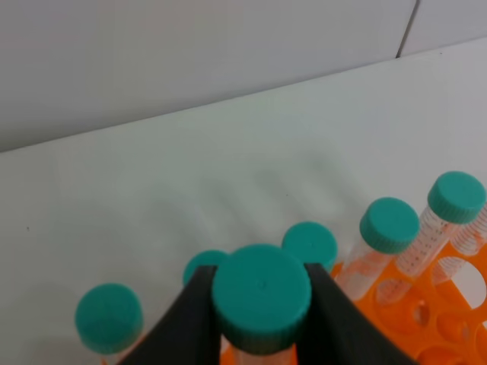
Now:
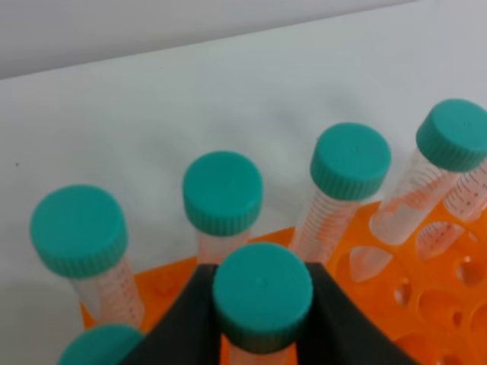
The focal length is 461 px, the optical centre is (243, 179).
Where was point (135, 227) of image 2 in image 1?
[140, 284]
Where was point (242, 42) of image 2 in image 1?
[229, 110]
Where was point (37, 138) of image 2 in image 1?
[54, 205]
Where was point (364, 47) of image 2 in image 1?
[336, 113]
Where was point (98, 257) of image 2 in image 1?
[123, 339]
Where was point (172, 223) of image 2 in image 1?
[172, 279]
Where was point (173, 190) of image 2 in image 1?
[172, 249]
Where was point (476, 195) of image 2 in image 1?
[416, 259]
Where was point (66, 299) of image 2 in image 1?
[83, 350]
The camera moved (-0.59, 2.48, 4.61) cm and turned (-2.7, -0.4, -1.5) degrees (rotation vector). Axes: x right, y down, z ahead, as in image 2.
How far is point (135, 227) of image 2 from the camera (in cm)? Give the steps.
In image 1: (140, 284)
Lens distortion: small
With the camera's turn undone = (140, 284) rotated by (2.7, 0.4, 1.5) degrees = (142, 259)
Parallax in y = 259 - 227 = 32 px
Pixels from centre = 259 - 179 = 80 px
Depth = (focal length * move down - pixels from centre * move ahead) / parallax = (461 * 2.48 - 80 * 4.61) / 32 = (1143.28 - 368.8) / 32 = 774.48 / 32 = 24.2 cm
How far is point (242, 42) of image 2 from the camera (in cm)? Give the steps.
In image 1: (229, 110)
Lens distortion: small
With the camera's turn undone = (229, 110) rotated by (2.7, 0.4, 1.5) degrees = (234, 87)
Parallax in y = 87 - 42 = 45 px
Pixels from centre = 87 - 179 = -92 px
Depth = (focal length * move down - pixels from centre * move ahead) / parallax = (461 * 2.48 - (-92) * 4.61) / 45 = (1143.28 - (-424.12)) / 45 = 1567.4 / 45 = 34.8 cm
